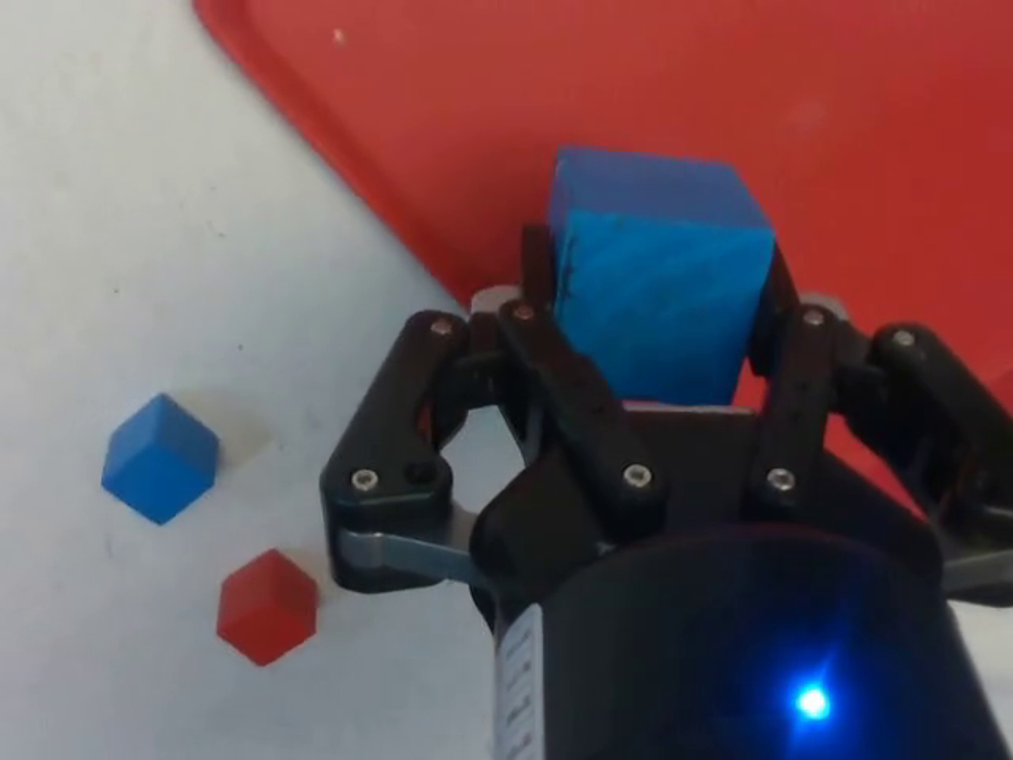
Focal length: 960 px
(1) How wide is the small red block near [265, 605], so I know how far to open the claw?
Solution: About 4.0 centimeters.
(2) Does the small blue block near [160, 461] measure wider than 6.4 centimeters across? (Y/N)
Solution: N.
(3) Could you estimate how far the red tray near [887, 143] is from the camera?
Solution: About 33.7 centimeters.
